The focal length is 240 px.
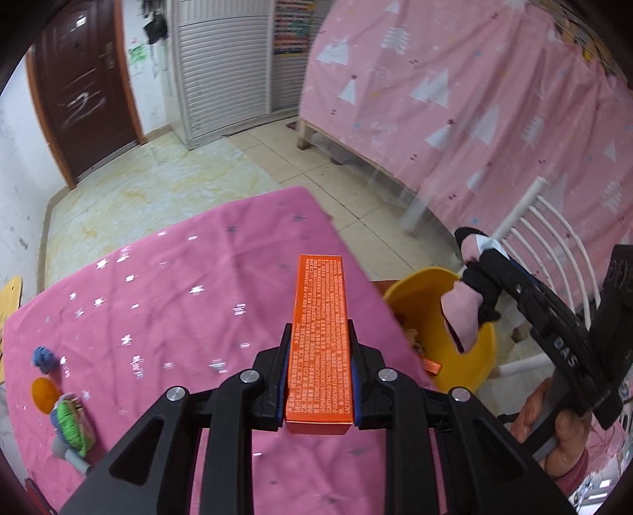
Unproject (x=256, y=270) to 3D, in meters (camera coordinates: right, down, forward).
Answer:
(-0.060, 0.000, 0.232)

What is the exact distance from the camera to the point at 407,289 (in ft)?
1.384

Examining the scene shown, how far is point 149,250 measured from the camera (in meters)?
0.227

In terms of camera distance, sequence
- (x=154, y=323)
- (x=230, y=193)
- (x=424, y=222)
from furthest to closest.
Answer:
(x=230, y=193)
(x=424, y=222)
(x=154, y=323)

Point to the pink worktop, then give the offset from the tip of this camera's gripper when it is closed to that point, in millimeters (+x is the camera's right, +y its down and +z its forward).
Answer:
[158,285], offset (-163, -19, 79)

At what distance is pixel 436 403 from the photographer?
6.8 cm

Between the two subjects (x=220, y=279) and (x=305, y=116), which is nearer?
(x=220, y=279)

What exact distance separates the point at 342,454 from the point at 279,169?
1.571m

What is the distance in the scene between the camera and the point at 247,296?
0.714 feet

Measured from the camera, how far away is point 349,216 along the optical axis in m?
1.326

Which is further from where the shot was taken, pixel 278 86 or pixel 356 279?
pixel 278 86

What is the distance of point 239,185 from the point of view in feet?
4.478

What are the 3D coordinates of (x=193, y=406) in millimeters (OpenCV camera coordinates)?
(-43, 47, 66)

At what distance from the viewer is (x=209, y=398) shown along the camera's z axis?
71 millimetres

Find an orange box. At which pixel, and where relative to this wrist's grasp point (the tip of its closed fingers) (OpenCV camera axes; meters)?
(320,340), offset (0.001, -0.007, -0.036)

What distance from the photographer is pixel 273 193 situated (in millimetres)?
288

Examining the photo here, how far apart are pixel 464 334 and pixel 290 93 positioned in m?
2.325

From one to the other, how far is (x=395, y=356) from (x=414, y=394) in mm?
149

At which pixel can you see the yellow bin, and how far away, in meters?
[480, 356], 0.352 meters

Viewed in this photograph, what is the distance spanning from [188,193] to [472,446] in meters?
1.594
